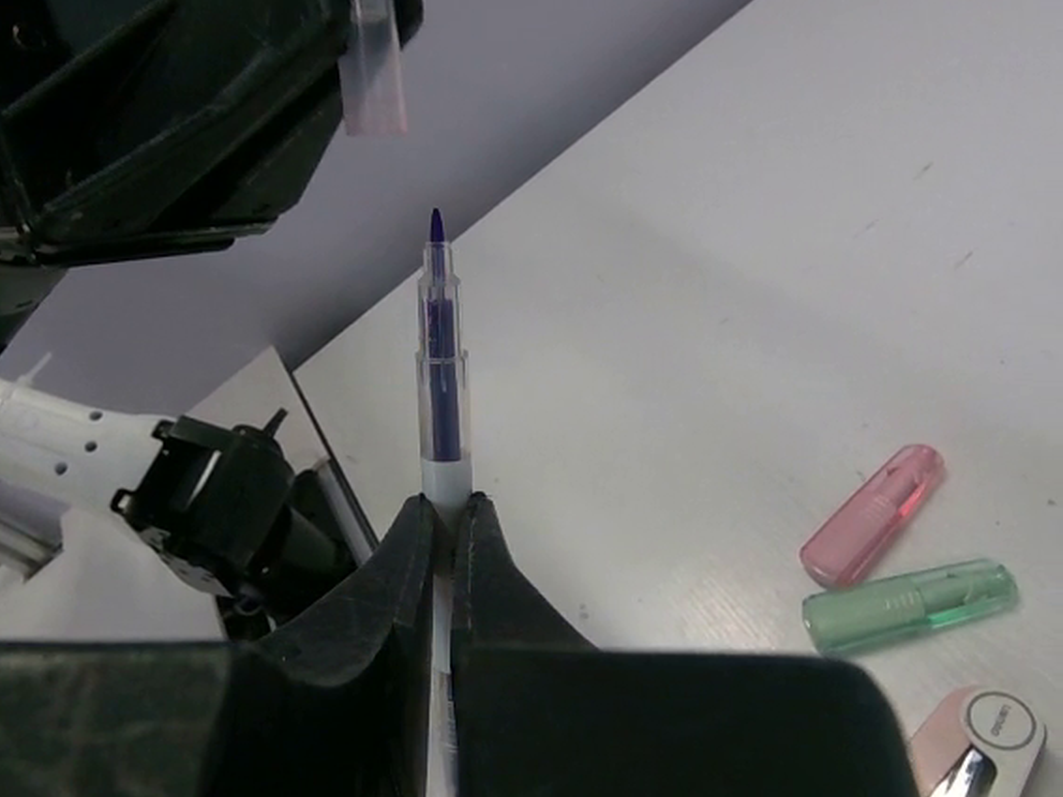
What's the physical length of the pink pen in m?
Looks like 0.087 m.

what is distance of the pink pen to the camera
(Unit: m)
The camera is 0.341 m from the pink pen.

